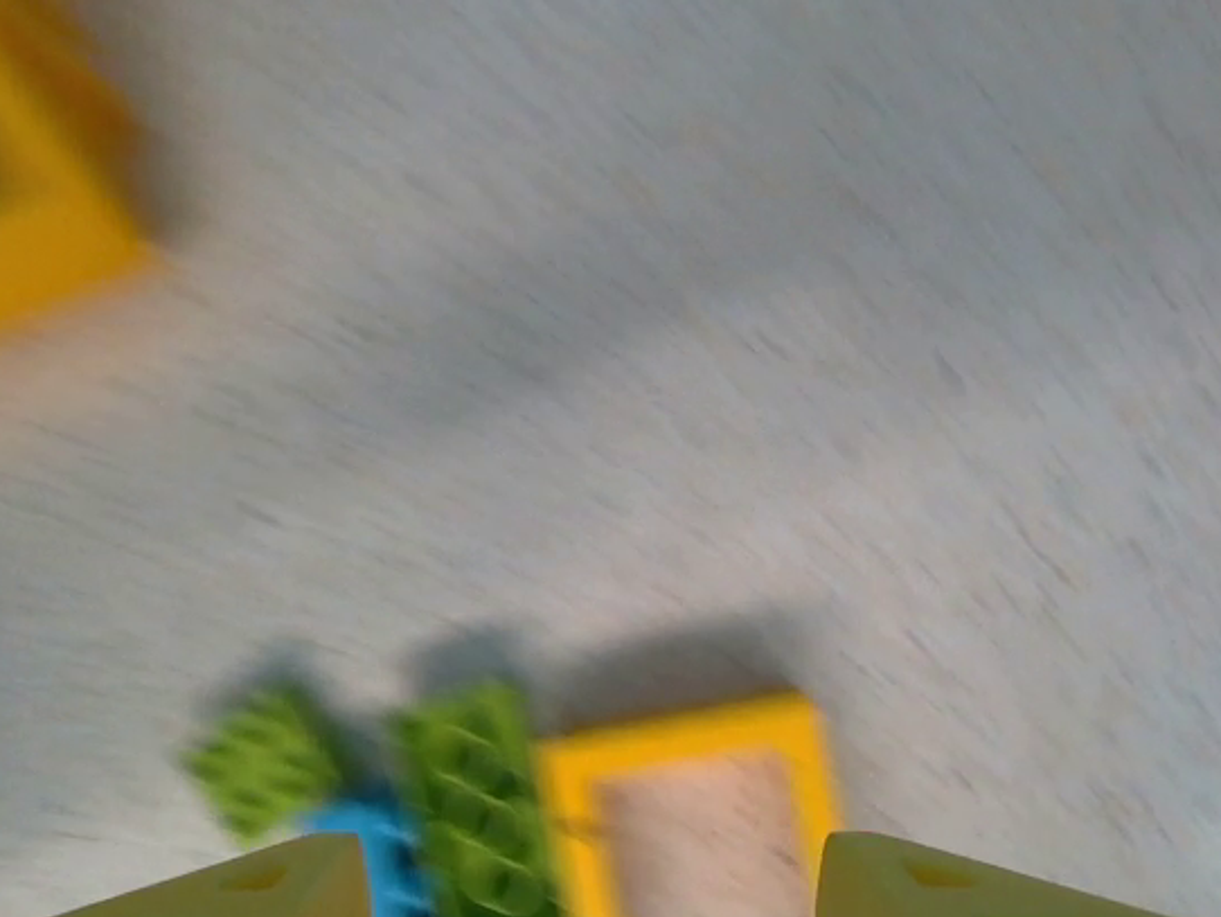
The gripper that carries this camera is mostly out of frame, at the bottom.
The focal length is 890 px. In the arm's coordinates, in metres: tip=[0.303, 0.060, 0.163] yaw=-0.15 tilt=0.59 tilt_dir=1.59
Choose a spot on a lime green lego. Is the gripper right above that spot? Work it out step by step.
Lime green lego: pixel (471, 789)
Spot straight below the gripper: (642, 757)
Gap right in the image ≈ -0.041 m
Gap up in the image ≈ -0.008 m
Image right, in the arm's axes = (cos(yaw), sin(yaw)) = (cos(-0.15), sin(-0.15)) = (0.989, -0.149)
Image up, in the arm's axes = (-sin(yaw), cos(yaw)) = (0.149, 0.989)
Move = gap right × image right + gap up × image up = -0.041 × (0.989, -0.149) + (-0.008) × (0.149, 0.989) = (-0.042, -0.002) m
Target = tip + move = (0.303, 0.060) + (-0.042, -0.002) = (0.261, 0.058) m
Distance to move = √((-0.042)² + (-0.002)²) = 0.042 m
Lined up (within 0.02 m)? 0.042 ≥ 0.02, so no
